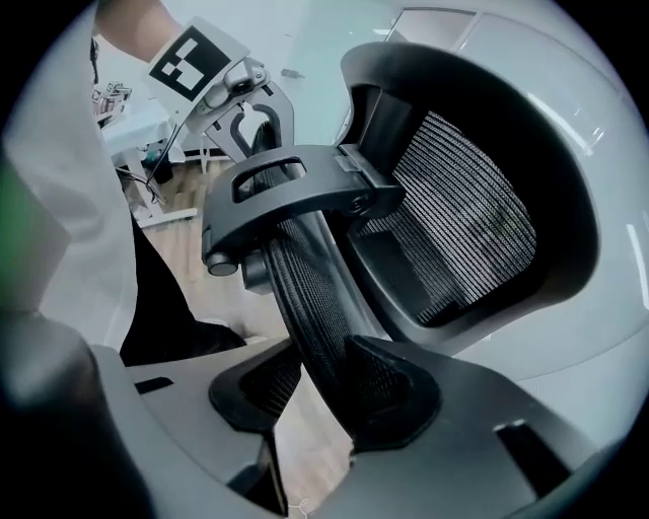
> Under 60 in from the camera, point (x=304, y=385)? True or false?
true
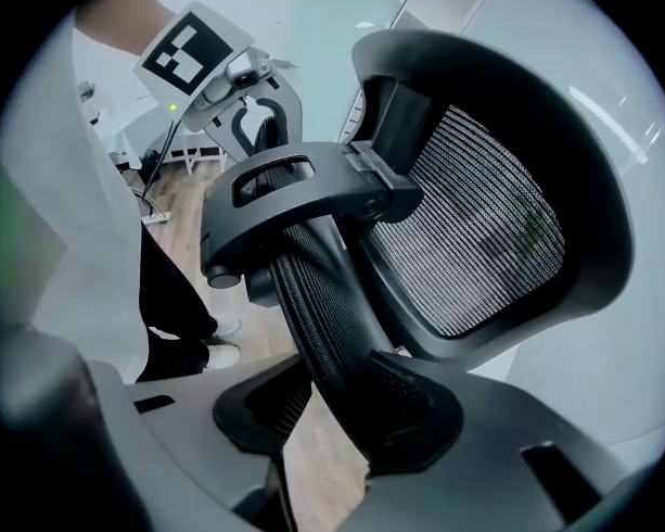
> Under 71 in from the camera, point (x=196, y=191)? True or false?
true
